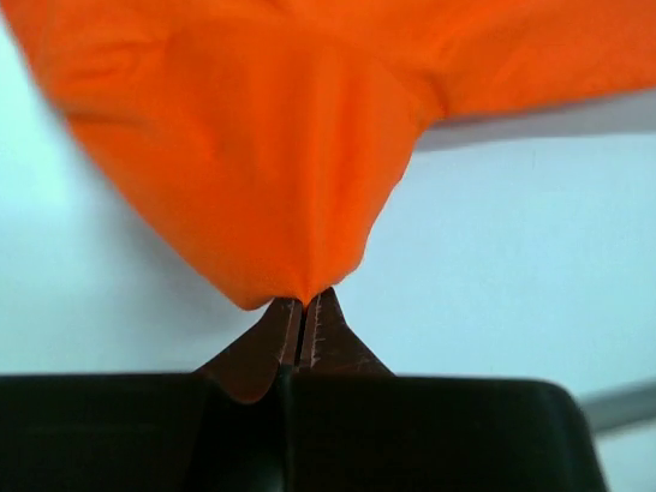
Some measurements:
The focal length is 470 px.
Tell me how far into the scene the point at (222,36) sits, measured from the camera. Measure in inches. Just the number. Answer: 9
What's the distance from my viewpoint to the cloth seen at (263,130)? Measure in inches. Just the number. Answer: 9
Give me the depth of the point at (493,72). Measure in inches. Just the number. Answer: 12
